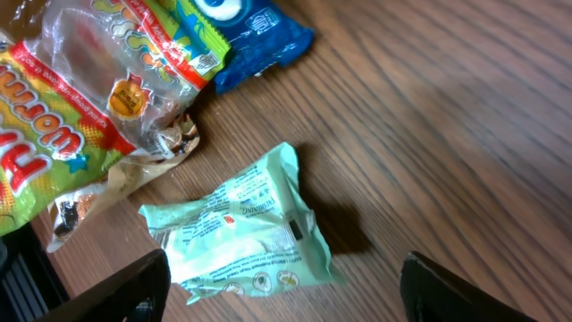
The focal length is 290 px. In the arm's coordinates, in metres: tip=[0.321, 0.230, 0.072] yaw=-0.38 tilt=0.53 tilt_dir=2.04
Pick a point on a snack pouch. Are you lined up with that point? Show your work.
Snack pouch: pixel (271, 40)
Spot straight below the gripper: (340, 208)
Gap right in the picture ~ -0.034 m
Gap up in the picture ~ 0.093 m
Picture right, in the arm's axes = (cos(yaw), sin(yaw)) = (cos(-0.38), sin(-0.38)) = (0.929, -0.371)
Picture up, in the arm's axes = (-sin(yaw), cos(yaw)) = (0.371, 0.929)
Move = gap right * picture right + gap up * picture up = -0.034 * (0.929, -0.371) + 0.093 * (0.371, 0.929) = (0.003, 0.099) m
Target = tip + move = (0.321, 0.230) + (0.003, 0.099) = (0.324, 0.329) m
Distance to move = sqrt(0.003**2 + 0.099**2) = 0.099 m
Lined up (within 0.02 m)? 0.099 >= 0.02, so no
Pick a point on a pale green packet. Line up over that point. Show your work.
Pale green packet: pixel (239, 237)
Spot straight below the gripper: (340, 208)
Gap right in the picture ~ -0.046 m
Gap up in the picture ~ -0.013 m
Picture right, in the arm's axes = (cos(yaw), sin(yaw)) = (cos(-0.38), sin(-0.38)) = (0.929, -0.371)
Picture up, in the arm's axes = (-sin(yaw), cos(yaw)) = (0.371, 0.929)
Move = gap right * picture right + gap up * picture up = -0.046 * (0.929, -0.371) + (-0.013) * (0.371, 0.929) = (-0.048, 0.005) m
Target = tip + move = (0.321, 0.230) + (-0.048, 0.005) = (0.273, 0.235) m
Distance to move = sqrt((-0.048)**2 + 0.005**2) = 0.048 m
Already lined up (within 0.02 m)? 0.048 >= 0.02, so no
